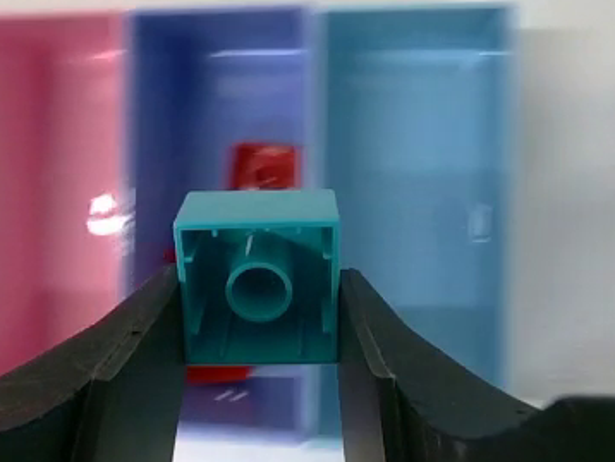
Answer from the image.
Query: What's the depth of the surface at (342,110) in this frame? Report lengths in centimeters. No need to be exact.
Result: about 32 cm
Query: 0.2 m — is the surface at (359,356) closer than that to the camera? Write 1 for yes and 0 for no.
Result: 1
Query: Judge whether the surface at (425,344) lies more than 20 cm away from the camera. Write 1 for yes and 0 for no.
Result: 0
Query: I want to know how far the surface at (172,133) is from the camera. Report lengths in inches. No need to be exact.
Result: about 12 in
